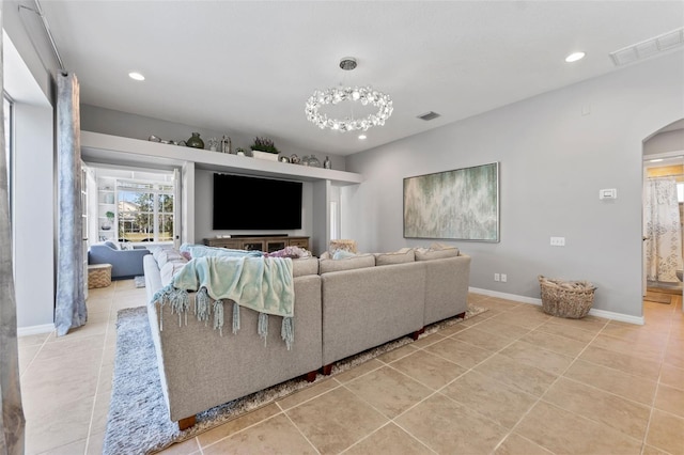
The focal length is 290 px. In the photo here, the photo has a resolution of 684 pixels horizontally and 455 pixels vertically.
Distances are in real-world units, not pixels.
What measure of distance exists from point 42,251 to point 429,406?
12.6ft

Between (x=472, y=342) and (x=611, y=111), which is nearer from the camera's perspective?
(x=472, y=342)

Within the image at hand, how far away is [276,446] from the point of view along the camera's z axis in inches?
55.2

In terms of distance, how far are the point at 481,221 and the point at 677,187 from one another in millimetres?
3204

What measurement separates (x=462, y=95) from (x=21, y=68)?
4.36m

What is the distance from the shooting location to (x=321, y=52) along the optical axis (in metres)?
2.83

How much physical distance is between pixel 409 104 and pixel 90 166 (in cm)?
486

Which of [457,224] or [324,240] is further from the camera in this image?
[324,240]

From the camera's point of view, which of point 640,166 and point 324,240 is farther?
point 324,240

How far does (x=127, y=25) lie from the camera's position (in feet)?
8.05

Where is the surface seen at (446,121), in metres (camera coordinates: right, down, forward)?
(1.70, -1.74, 4.68)

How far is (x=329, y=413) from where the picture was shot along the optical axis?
164 centimetres

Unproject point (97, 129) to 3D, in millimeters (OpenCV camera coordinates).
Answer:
(-3559, -1425, 4176)

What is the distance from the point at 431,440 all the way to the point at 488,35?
3.15 metres

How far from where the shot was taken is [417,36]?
2.59 m

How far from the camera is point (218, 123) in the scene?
188 inches

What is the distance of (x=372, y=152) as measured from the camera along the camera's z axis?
632 centimetres

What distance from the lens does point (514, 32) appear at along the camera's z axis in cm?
254

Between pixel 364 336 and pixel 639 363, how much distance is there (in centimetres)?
213

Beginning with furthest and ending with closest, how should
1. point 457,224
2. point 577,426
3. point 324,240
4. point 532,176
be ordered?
point 324,240 > point 457,224 > point 532,176 > point 577,426

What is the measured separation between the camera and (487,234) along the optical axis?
4297mm

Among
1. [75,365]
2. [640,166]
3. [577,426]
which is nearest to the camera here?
[577,426]

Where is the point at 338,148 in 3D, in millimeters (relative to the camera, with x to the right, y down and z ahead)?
(-84, -1766, 6441)
